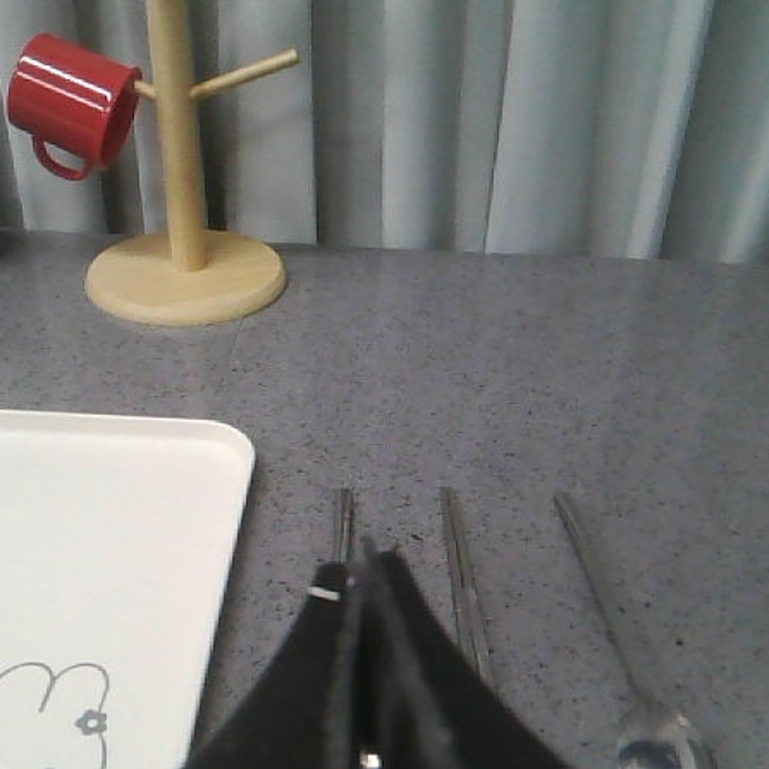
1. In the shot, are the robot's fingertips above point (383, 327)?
nope
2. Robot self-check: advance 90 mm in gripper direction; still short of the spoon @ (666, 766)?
yep
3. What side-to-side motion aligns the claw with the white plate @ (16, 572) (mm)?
158 mm left
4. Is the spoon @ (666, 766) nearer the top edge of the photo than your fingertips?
nope
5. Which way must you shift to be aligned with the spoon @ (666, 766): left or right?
right
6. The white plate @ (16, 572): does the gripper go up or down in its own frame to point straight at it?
down
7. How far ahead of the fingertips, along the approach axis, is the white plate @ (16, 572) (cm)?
23.9 cm
